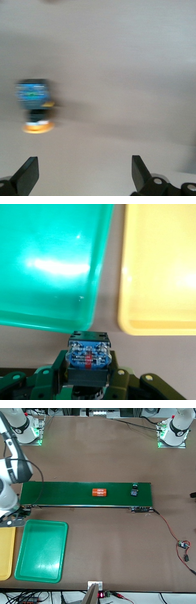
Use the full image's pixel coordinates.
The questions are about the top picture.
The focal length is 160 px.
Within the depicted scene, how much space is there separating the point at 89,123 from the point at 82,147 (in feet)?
0.177

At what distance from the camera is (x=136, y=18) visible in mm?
219

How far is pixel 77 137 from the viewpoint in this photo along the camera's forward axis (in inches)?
11.19

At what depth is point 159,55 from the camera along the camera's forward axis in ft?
0.791

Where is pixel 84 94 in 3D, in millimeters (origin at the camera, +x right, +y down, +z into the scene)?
(-21, -6, 254)

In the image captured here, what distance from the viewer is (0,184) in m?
0.101

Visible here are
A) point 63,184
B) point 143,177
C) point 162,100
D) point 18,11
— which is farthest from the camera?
point 63,184

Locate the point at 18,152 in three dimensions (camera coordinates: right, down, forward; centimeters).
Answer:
(-14.6, 10.1, 28.5)

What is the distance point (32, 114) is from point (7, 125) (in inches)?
2.63

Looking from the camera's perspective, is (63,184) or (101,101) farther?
(63,184)

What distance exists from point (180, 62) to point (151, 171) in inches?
8.93

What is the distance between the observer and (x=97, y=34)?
222mm

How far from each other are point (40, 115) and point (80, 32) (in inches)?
5.20

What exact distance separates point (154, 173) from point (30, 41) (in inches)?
13.42

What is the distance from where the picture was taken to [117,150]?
303 mm

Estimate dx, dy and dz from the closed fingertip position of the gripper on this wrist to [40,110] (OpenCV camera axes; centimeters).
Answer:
(-7.3, -4.6, 7.0)

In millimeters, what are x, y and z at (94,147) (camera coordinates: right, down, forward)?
(-6, 94, 296)

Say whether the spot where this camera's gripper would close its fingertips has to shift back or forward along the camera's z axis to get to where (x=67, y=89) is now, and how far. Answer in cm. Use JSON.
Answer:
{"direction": "forward", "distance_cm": 8.6}

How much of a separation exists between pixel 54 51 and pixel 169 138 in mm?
258

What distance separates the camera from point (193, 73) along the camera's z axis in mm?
257

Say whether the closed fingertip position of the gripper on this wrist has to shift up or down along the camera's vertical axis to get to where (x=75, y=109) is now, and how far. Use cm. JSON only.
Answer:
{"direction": "up", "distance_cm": 4.4}

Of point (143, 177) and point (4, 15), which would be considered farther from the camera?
point (4, 15)

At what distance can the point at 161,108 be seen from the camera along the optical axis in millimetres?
277

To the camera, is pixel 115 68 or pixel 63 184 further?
pixel 63 184

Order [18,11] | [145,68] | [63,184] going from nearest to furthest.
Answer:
[18,11]
[145,68]
[63,184]

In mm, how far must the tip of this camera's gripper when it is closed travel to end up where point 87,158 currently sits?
151

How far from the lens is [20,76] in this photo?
23.4 cm
